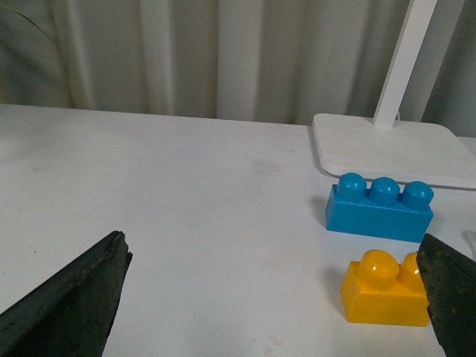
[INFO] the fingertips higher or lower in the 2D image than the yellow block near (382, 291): higher
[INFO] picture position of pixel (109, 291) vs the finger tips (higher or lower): lower
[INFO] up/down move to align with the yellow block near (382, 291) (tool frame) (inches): down 5
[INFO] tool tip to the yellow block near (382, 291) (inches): 8
